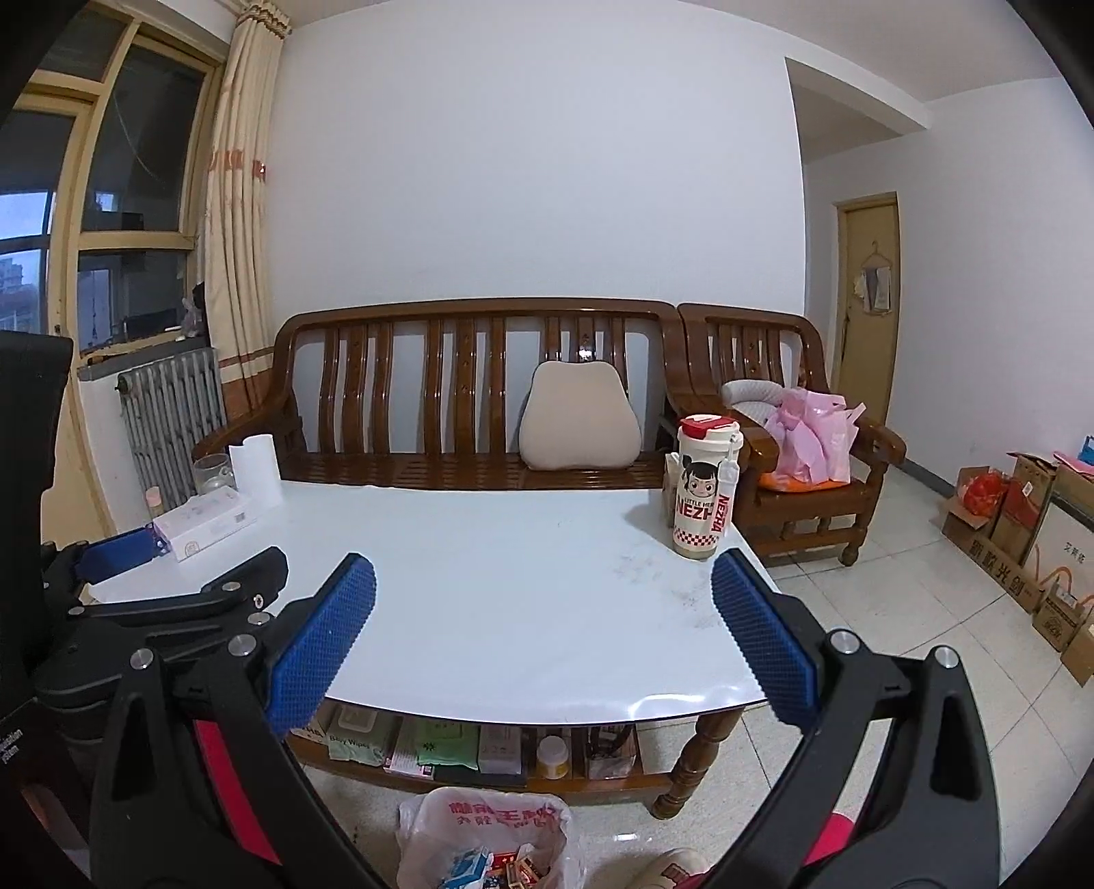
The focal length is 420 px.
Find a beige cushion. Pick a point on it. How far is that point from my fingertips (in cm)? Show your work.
Where the fingertips would meet: pixel (551, 555), depth ≈ 12.9 cm
Beige cushion: pixel (579, 421), depth ≈ 140.6 cm
Ahead = object depth − fingertip depth = 140.6 − 12.9 = 127.7 cm
Right of the fingertips ≈ 10.5 cm
Down from the fingertips ≈ -9.6 cm
Total distance = √(ahead² + right² + down²) = √(127.7² + 10.5² + (-9.6)²) = 128.5 cm
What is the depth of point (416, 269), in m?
1.507
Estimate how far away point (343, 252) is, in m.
1.461
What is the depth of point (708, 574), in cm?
51.3
